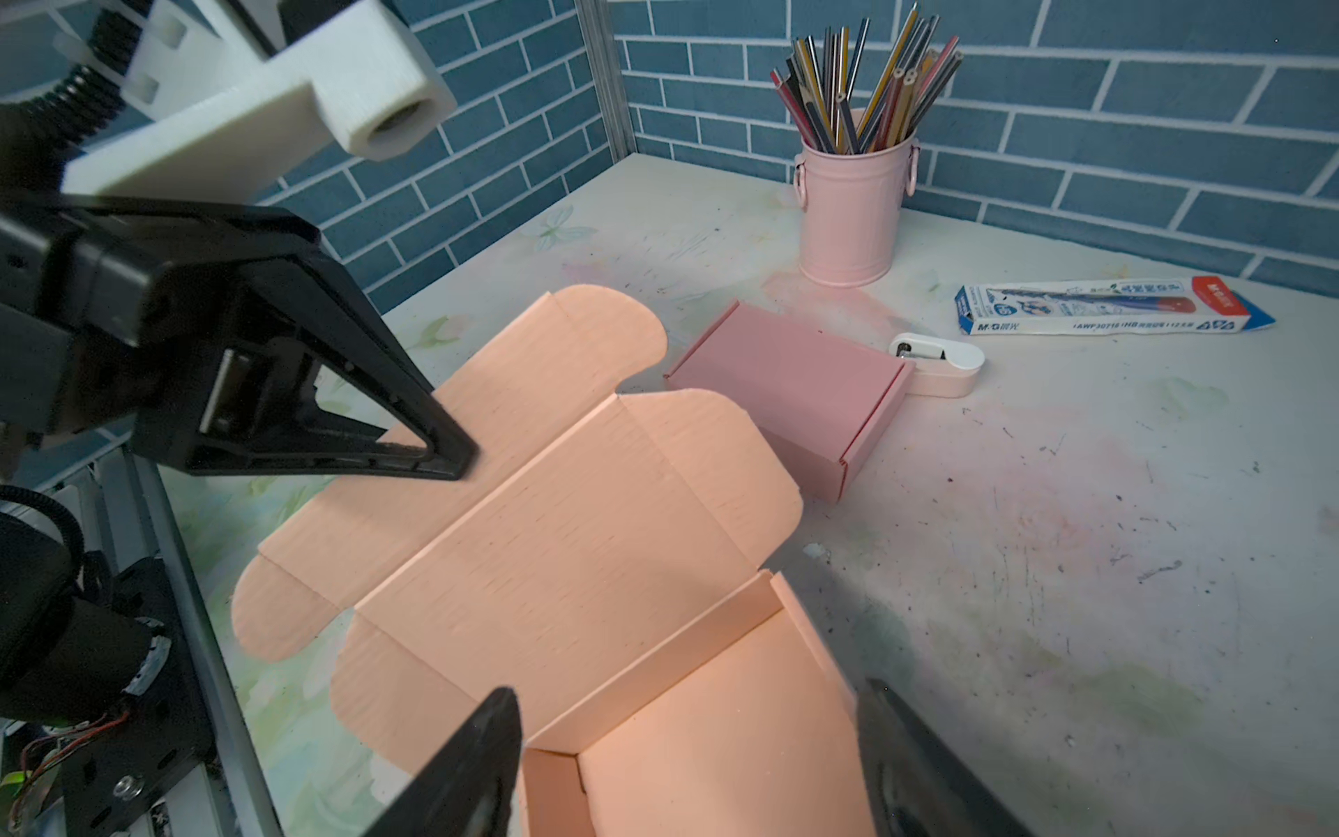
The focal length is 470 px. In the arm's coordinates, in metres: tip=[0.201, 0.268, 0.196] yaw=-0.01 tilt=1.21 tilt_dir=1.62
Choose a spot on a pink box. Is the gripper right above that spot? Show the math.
Pink box: at (820, 390)
Going straight down, the gripper lands at: (734, 806)
Error right in the image: about 0.081 m
Error up in the image: about 0.220 m
Image right, in the arm's axes = (cos(yaw), sin(yaw)) = (cos(-0.01), sin(-0.01)) = (1.000, -0.010)
Image up, in the arm's axes = (-sin(yaw), cos(yaw)) = (0.010, 1.000)
Move = error right * image right + error up * image up = 0.081 * (1.000, -0.010) + 0.220 * (0.010, 1.000) = (0.083, 0.219) m
New position = tip + move = (0.201, 0.268) + (0.083, 0.219) = (0.284, 0.487) m
Distance to move = sqrt(0.083^2 + 0.219^2) = 0.234 m
Lined up (within 0.02 m)? 0.234 >= 0.02, so no
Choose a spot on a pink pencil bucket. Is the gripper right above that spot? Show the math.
Pink pencil bucket: at (848, 187)
Going straight down, the gripper lands at: (734, 806)
Error right in the image: about 0.135 m
Error up in the image: about 0.388 m
Image right, in the arm's axes = (cos(yaw), sin(yaw)) = (cos(-0.01), sin(-0.01)) = (1.000, -0.010)
Image up, in the arm's axes = (-sin(yaw), cos(yaw)) = (0.010, 1.000)
Move = error right * image right + error up * image up = 0.135 * (1.000, -0.010) + 0.388 * (0.010, 1.000) = (0.139, 0.387) m
New position = tip + move = (0.201, 0.268) + (0.139, 0.387) = (0.340, 0.655) m
Distance to move = sqrt(0.139^2 + 0.387^2) = 0.411 m
Lined up (within 0.02 m)? 0.411 >= 0.02, so no
